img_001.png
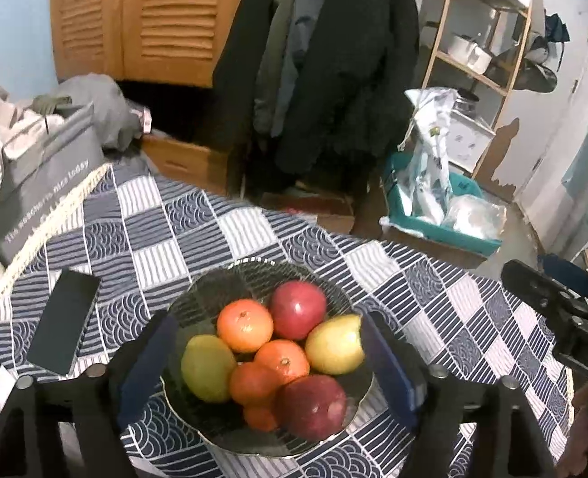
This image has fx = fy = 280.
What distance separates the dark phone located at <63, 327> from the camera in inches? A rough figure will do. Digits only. 10
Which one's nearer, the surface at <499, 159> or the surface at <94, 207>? surface at <94, 207>
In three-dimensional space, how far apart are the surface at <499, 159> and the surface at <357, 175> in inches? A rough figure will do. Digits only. 55
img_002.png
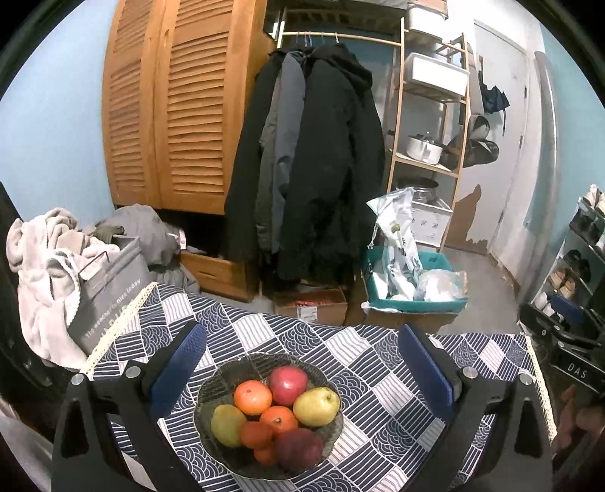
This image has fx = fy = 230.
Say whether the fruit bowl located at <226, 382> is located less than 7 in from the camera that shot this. No
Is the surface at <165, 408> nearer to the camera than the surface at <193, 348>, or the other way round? surface at <165, 408>
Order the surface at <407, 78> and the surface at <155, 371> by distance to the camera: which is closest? surface at <155, 371>
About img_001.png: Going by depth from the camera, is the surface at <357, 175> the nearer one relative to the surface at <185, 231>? No
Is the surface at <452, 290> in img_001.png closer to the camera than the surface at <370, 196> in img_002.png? Yes
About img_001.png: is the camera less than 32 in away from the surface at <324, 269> Yes
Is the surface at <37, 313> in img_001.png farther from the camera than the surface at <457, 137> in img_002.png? No
